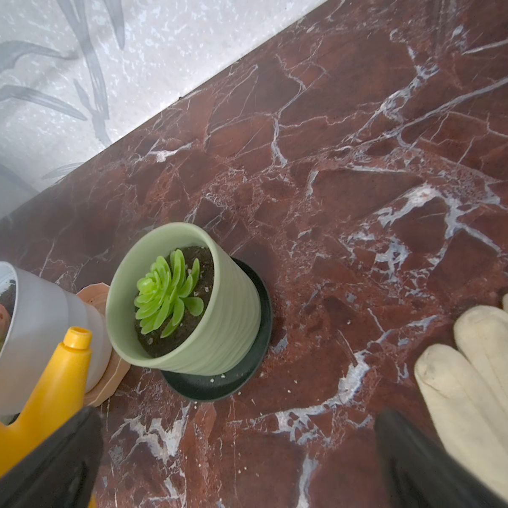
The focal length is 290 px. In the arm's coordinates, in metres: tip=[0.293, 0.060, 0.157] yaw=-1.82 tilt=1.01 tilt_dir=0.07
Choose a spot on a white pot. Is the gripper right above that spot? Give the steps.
White pot: pixel (50, 309)
Where the gripper would land: (328, 414)
Error right in the image ~ -0.214 m
Error up in the image ~ 0.077 m
Image right, in the arm's axes = (cos(yaw), sin(yaw)) = (cos(-1.82), sin(-1.82)) = (-0.247, -0.969)
Image up, in the arm's axes = (-sin(yaw), cos(yaw)) = (0.969, -0.247)
Move = error right * image right + error up * image up = -0.214 * (-0.247, -0.969) + 0.077 * (0.969, -0.247) = (0.127, 0.188) m
Goal = tip + move = (0.293, 0.060) + (0.127, 0.188) = (0.420, 0.248) m
Distance to move = sqrt(0.127**2 + 0.188**2) = 0.227 m
Lined up (within 0.02 m)? 0.227 >= 0.02, so no
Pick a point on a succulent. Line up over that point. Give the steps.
Succulent: pixel (166, 288)
Where the gripper would land: (328, 414)
Error right in the image ~ -0.090 m
Error up in the image ~ 0.078 m
Image right, in the arm's axes = (cos(yaw), sin(yaw)) = (cos(-1.82), sin(-1.82)) = (-0.247, -0.969)
Image up, in the arm's axes = (-sin(yaw), cos(yaw)) = (0.969, -0.247)
Move = error right * image right + error up * image up = -0.090 * (-0.247, -0.969) + 0.078 * (0.969, -0.247) = (0.098, 0.068) m
Goal = tip + move = (0.293, 0.060) + (0.098, 0.068) = (0.391, 0.128) m
Distance to move = sqrt(0.098**2 + 0.068**2) = 0.119 m
Lined up to begin with (within 0.02 m)? 0.119 >= 0.02, so no
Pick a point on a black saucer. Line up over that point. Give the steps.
Black saucer: pixel (202, 388)
Where the gripper would land: (328, 414)
Error right in the image ~ -0.107 m
Error up in the image ~ 0.019 m
Image right, in the arm's axes = (cos(yaw), sin(yaw)) = (cos(-1.82), sin(-1.82)) = (-0.247, -0.969)
Image up, in the arm's axes = (-sin(yaw), cos(yaw)) = (0.969, -0.247)
Move = error right * image right + error up * image up = -0.107 * (-0.247, -0.969) + 0.019 * (0.969, -0.247) = (0.045, 0.099) m
Goal = tip + move = (0.293, 0.060) + (0.045, 0.099) = (0.338, 0.159) m
Distance to move = sqrt(0.045**2 + 0.099**2) = 0.109 m
Lined up to begin with (within 0.02 m)? 0.109 >= 0.02, so no
